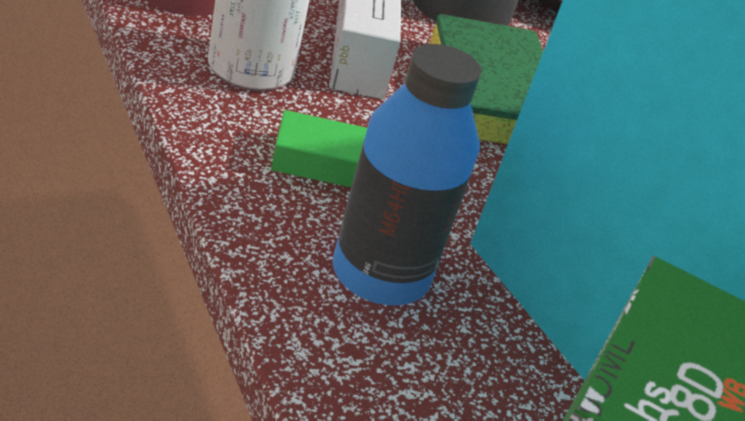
Q1. Tell me which of the bottle near (410, 179) and the block near (318, 148) is more distant from the lens. Answer in a sentence.
A1. Between the block near (318, 148) and the bottle near (410, 179), the one that lies farther from the camera is the block.

Q2. What is the distance between the camera and pixel (727, 418)? Answer in a sentence.
A2. Looking through the camera, pixel (727, 418) is about 25.7 cm away.

Q3. Let me know the depth of pixel (106, 159). Answer in a sentence.
A3. From the lens, pixel (106, 159) is about 179.2 cm away.

Q4. depth of pixel (275, 63)
Answer in a sentence.
A4. From the viewpoint of this photo, pixel (275, 63) is 56.3 cm away.

Q5. How much distance separates the camera from pixel (681, 206)? Answer in a sentence.
A5. Pixel (681, 206) has a depth from the camera of 38.4 cm.

Q6. Could you tell me how far apart the block near (318, 148) and the bottle near (410, 179) really are? Answer in a sentence.
A6. Taking depth into account, the block near (318, 148) and the bottle near (410, 179) are 11.2 cm apart.

